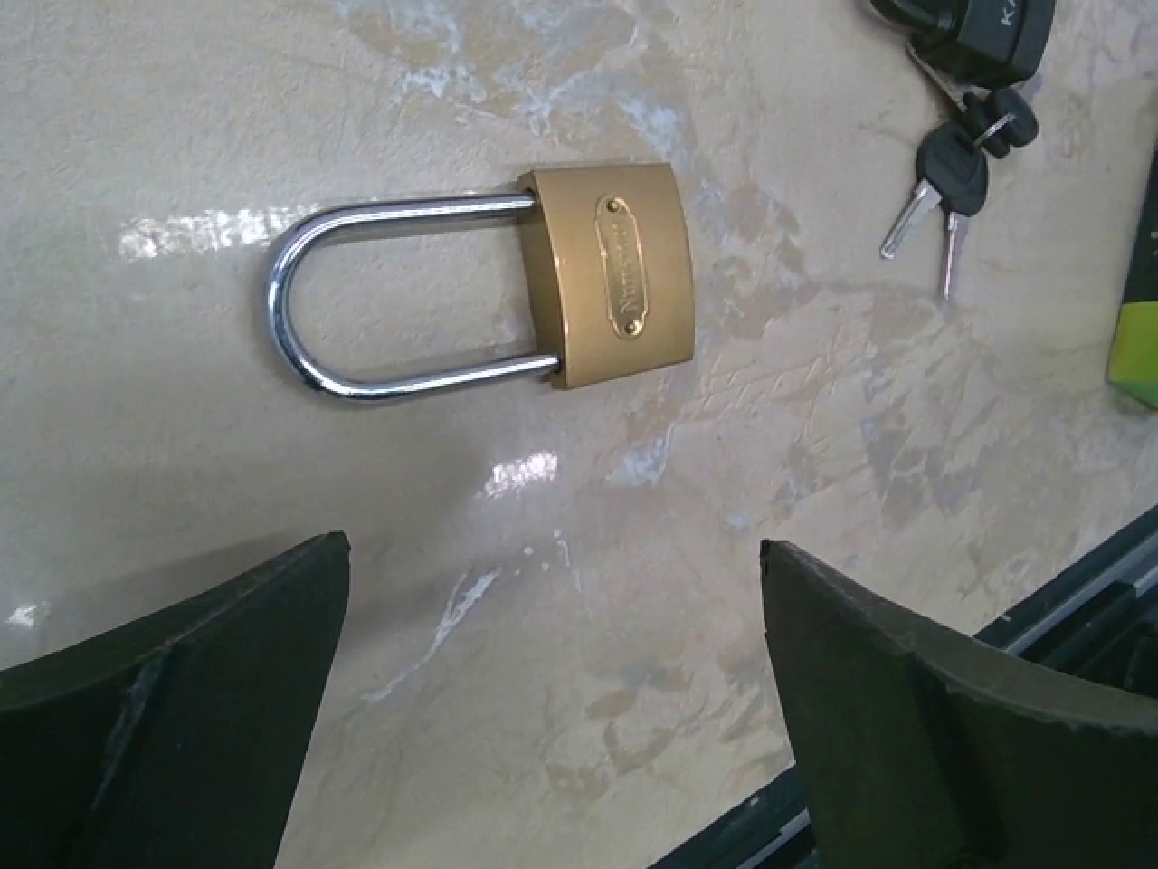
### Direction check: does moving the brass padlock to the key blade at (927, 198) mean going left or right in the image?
Right

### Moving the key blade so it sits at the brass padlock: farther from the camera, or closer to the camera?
Closer

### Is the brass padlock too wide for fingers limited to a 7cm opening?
No

